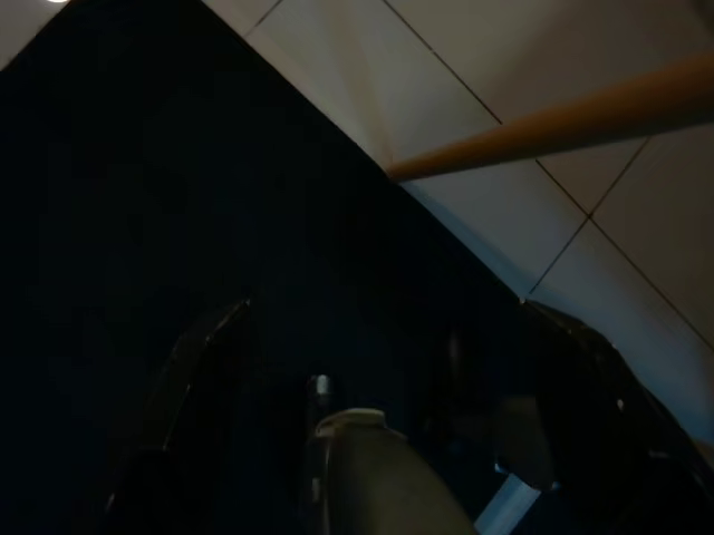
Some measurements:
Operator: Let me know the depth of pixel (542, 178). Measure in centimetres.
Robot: approx. 80.1 cm
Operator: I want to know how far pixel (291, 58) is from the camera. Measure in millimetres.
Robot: approx. 702 mm
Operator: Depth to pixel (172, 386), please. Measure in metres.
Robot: approx. 0.076 m
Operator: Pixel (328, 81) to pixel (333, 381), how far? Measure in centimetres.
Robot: approx. 47.0 cm
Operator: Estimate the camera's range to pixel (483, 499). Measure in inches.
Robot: approx. 28.6 in
